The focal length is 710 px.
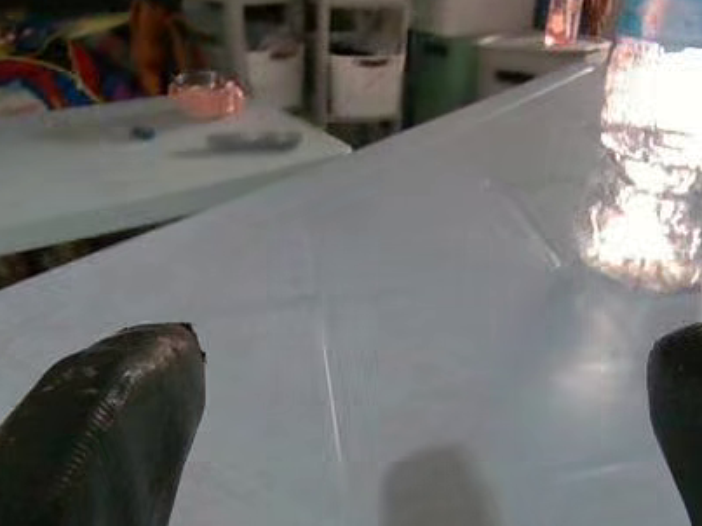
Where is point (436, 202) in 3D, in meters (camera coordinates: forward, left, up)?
(0.363, -0.043, 0.030)

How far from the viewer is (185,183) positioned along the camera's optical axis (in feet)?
3.768

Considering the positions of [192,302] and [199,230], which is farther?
[199,230]

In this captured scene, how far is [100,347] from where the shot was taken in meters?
0.085

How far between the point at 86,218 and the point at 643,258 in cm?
90.7

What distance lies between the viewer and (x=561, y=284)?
0.288 m

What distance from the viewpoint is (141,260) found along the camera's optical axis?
0.286m

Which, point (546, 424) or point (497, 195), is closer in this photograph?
point (546, 424)

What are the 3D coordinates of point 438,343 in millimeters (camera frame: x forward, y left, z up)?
(244, -30, -28)

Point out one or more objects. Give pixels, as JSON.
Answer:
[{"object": "water bottle", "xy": [664, 168]}]

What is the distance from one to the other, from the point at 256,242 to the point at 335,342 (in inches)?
3.24

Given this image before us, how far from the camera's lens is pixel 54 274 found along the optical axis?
0.892 feet

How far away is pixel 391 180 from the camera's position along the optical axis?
388 mm

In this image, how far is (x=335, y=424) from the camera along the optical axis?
0.664 feet

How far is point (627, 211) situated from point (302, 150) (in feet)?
3.405

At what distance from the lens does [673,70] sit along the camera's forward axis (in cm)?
27.3

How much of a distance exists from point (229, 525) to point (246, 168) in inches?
42.51

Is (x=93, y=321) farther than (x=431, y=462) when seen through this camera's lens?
Yes
